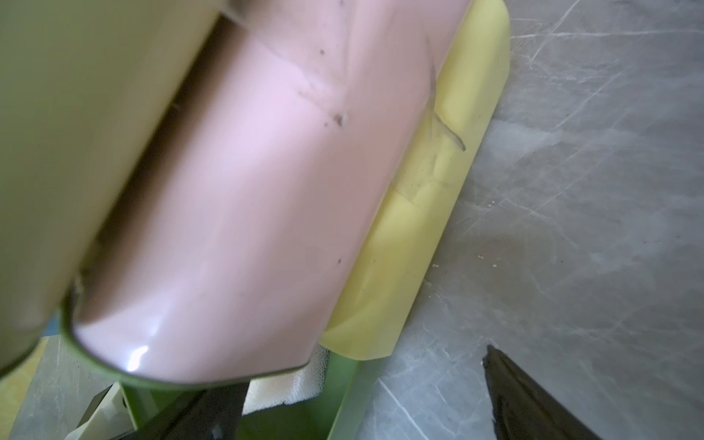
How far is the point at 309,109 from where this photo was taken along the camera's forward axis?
6.1 cm

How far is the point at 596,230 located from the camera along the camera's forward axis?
0.14 m

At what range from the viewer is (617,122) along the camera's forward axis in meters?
0.15

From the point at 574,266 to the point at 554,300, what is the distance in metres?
0.02

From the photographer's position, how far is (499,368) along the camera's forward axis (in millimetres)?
81

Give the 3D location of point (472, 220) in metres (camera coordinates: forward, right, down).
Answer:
(0.169, 0.077, -0.001)

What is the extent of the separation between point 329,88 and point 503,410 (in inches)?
4.15

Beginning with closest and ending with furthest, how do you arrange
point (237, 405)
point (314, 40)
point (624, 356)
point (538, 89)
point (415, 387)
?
point (314, 40), point (237, 405), point (624, 356), point (415, 387), point (538, 89)

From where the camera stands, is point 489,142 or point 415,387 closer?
point 415,387

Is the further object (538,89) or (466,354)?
(538,89)

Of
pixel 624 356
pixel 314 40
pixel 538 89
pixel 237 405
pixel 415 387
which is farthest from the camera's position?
pixel 538 89

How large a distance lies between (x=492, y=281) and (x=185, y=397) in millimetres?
154

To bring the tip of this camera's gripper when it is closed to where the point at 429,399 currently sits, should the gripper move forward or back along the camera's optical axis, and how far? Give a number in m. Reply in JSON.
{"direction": "forward", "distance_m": 0.051}

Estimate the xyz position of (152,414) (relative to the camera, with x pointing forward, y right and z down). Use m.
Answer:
(0.151, -0.128, 0.111)

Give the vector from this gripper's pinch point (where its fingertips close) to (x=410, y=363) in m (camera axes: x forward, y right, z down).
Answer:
(0.062, 0.032, 0.034)

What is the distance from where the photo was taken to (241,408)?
0.09 metres

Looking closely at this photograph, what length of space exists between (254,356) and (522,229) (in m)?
0.16

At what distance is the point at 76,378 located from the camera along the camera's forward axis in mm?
372

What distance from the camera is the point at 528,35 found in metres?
0.20

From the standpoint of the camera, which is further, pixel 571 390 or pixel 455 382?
pixel 455 382

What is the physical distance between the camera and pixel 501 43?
0.433 ft

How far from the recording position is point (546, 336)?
131 mm

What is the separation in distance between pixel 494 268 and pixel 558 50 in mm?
160

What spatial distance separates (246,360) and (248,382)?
4.0cm

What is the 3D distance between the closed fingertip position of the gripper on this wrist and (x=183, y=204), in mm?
79

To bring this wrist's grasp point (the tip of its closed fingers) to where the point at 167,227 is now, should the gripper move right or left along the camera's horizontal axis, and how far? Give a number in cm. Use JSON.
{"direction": "left", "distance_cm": 4.2}

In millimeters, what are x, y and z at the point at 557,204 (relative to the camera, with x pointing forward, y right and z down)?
(148, 118, -9)
